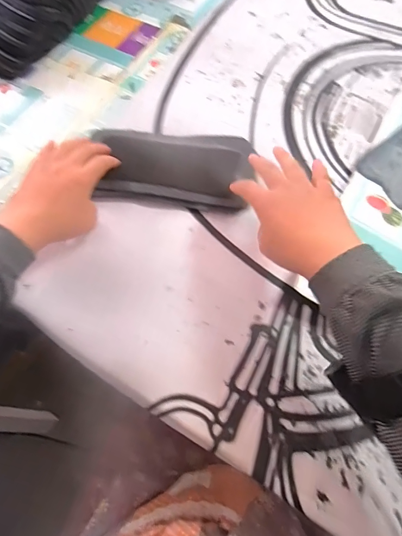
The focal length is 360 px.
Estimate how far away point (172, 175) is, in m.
0.473
